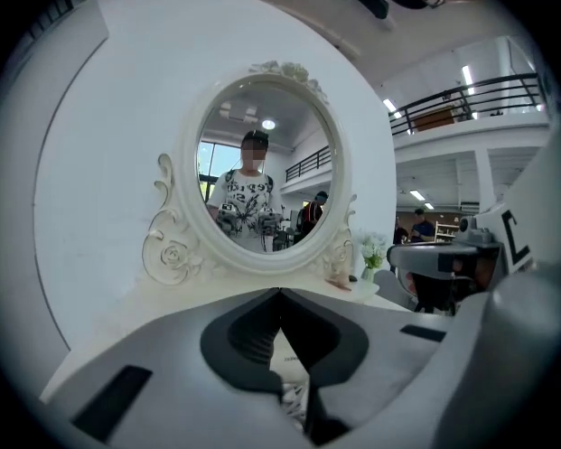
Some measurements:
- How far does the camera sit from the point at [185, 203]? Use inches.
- About 10.3 in.
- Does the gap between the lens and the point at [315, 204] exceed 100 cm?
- No.
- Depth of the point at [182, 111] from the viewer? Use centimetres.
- 22.9 cm, roughly.
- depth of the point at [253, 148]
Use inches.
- Roughly 14.0 in.
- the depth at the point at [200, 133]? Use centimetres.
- I'd estimate 26.1 cm.
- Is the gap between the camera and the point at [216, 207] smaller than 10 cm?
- No.
